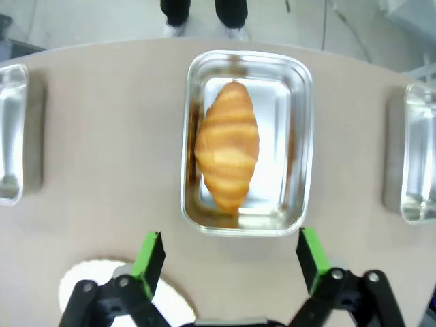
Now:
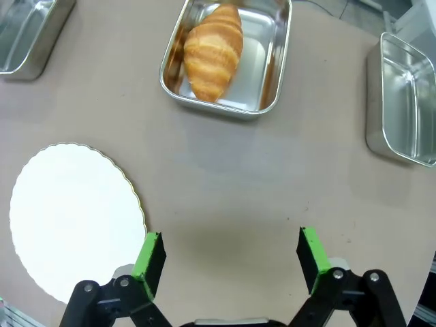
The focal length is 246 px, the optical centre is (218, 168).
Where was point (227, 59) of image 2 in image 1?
[246, 170]
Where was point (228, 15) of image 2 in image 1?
[238, 106]
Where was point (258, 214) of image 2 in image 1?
[288, 287]
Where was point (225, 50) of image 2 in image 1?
[244, 162]
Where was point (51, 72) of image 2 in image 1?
[52, 181]
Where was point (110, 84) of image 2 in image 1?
[122, 195]
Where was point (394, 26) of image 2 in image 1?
out of view
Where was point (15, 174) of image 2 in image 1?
[55, 281]
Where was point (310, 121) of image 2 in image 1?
[331, 198]
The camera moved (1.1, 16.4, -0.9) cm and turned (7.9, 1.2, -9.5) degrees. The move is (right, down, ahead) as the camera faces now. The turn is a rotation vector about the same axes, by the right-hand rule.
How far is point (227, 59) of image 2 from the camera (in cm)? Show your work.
In image 1: (246, 170)
Lens distortion: too large to triangulate
Estimated depth ≈ 25.9 cm
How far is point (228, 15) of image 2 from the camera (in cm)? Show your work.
In image 1: (238, 106)
Lens distortion: too large to triangulate
Estimated depth ≈ 26.8 cm
